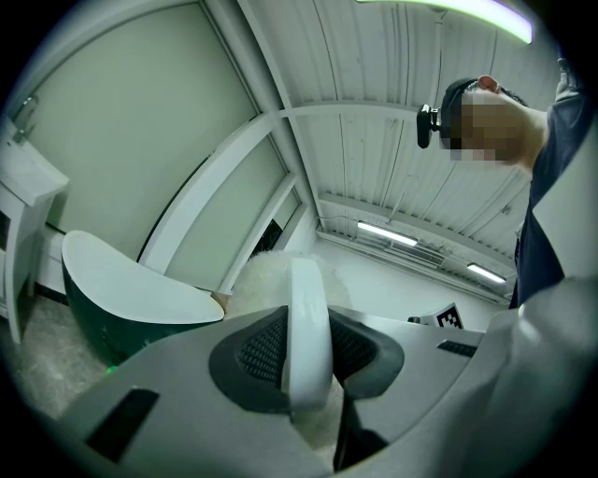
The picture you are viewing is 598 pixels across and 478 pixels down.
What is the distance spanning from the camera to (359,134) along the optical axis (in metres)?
1.44

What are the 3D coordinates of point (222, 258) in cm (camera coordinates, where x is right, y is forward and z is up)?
(-102.8, 172.5, -26.7)

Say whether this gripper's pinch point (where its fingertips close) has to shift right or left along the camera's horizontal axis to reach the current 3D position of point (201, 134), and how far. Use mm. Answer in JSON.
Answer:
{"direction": "left", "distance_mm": 911}

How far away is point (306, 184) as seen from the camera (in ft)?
8.22

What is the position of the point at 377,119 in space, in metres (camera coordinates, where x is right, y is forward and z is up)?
(0.850, 1.156, 1.299)

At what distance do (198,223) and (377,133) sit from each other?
7.363 feet

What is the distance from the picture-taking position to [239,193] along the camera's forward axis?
162.4 cm

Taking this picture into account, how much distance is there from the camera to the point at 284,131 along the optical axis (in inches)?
62.22

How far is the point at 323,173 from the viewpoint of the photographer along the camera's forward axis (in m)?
2.34

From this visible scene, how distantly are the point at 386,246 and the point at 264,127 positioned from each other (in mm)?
3392

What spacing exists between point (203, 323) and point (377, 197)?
2.79 meters

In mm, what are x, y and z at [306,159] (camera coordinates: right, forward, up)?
(85, 1956, 1191)

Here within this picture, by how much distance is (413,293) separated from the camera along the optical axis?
288.6 cm

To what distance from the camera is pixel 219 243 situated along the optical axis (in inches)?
63.21

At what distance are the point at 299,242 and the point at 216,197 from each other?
2.04 meters

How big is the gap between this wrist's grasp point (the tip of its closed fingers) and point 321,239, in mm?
4086

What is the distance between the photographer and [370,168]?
5.890 ft

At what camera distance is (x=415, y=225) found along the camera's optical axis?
201.6 cm

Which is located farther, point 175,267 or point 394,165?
point 394,165

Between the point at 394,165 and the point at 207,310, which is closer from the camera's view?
the point at 207,310

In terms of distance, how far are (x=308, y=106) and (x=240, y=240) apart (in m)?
1.88

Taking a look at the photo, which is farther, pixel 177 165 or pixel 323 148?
pixel 323 148

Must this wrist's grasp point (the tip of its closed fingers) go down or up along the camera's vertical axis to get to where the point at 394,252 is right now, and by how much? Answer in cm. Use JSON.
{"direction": "down", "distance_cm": 28.6}

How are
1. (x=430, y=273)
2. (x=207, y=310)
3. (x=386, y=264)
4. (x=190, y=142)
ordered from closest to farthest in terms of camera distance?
1. (x=190, y=142)
2. (x=207, y=310)
3. (x=430, y=273)
4. (x=386, y=264)

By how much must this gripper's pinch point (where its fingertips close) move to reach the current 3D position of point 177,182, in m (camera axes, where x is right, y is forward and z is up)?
(-1.095, 0.851, 0.546)

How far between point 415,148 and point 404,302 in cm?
339.7

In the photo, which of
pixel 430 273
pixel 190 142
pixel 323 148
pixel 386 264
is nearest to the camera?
pixel 190 142
